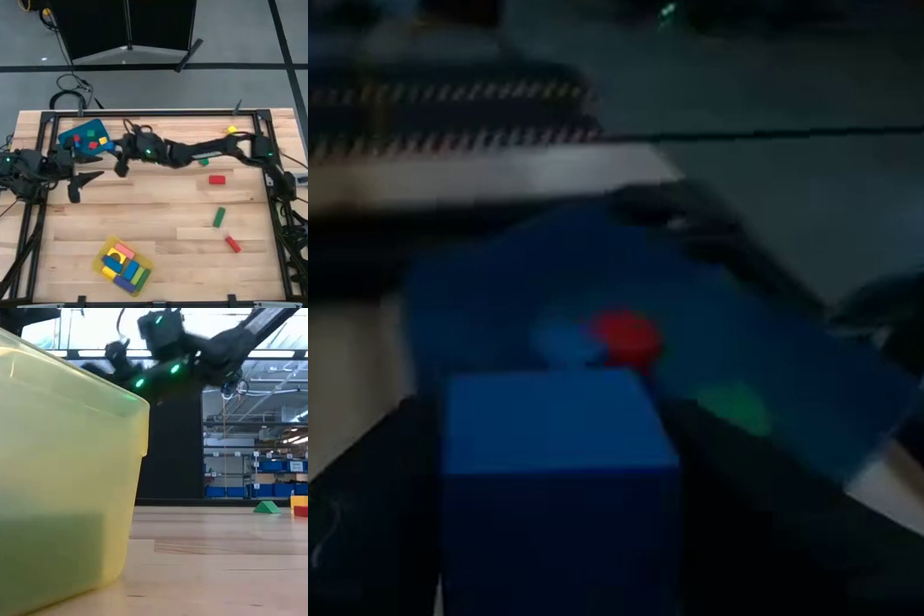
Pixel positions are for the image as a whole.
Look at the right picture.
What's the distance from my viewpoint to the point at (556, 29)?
390.6 cm

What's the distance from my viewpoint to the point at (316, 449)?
30.9 cm

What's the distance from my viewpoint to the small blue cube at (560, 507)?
8.4 cm

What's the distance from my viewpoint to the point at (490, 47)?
346.0 cm

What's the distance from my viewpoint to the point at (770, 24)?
448.4 cm

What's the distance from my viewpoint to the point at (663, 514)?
8.7 cm

